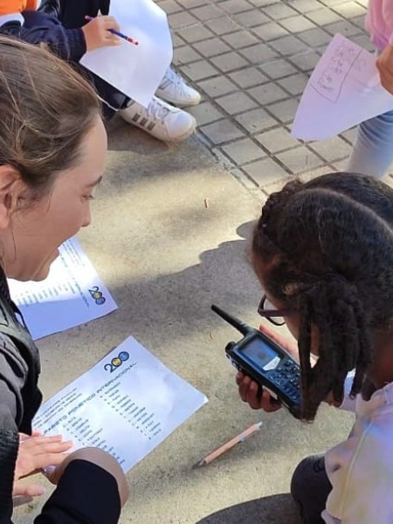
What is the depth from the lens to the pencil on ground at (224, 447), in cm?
182.1
